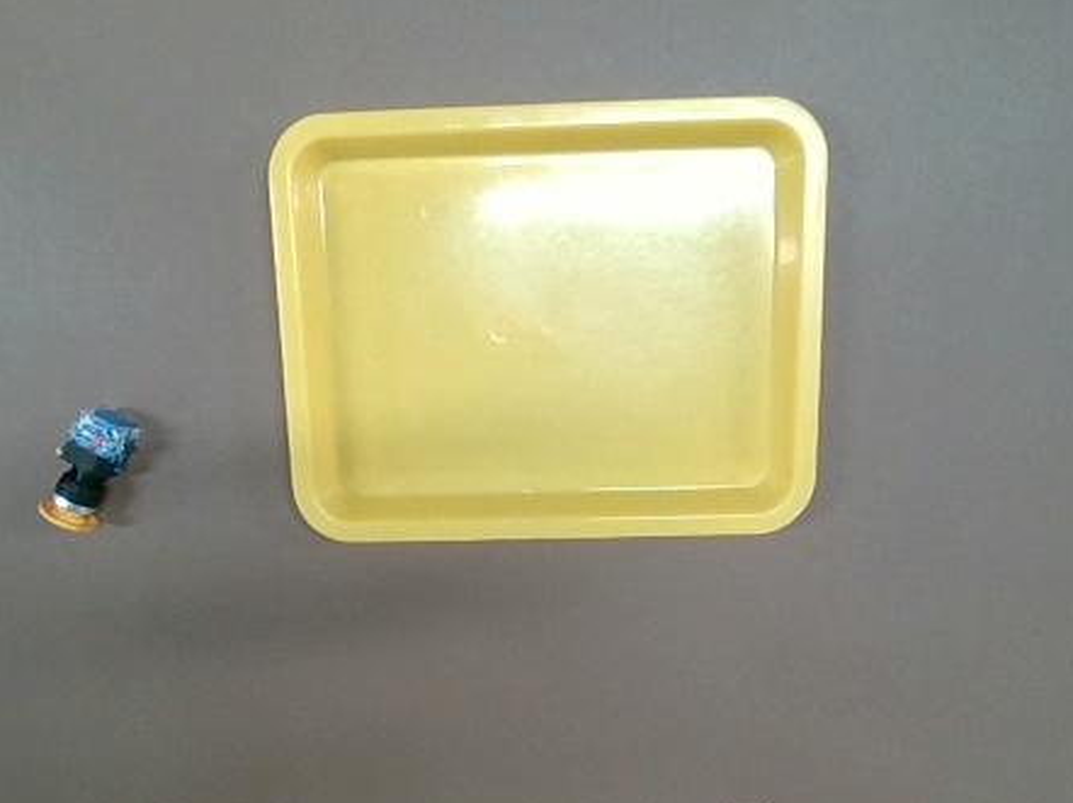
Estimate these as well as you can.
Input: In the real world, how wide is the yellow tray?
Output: 33.2 cm
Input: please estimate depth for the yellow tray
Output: 59.8 cm
